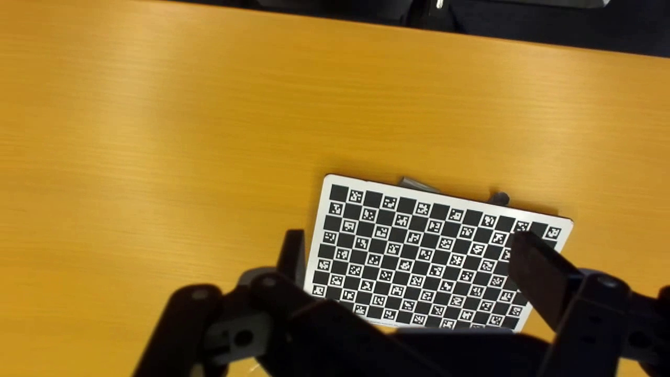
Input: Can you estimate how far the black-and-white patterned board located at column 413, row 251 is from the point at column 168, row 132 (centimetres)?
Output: 32.3cm
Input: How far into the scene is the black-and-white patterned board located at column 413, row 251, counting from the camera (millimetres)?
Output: 473mm
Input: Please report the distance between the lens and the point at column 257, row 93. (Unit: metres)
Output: 0.423m
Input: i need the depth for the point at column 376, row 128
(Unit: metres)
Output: 0.436m
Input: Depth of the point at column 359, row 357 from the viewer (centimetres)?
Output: 7.9cm
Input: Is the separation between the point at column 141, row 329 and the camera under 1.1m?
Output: yep
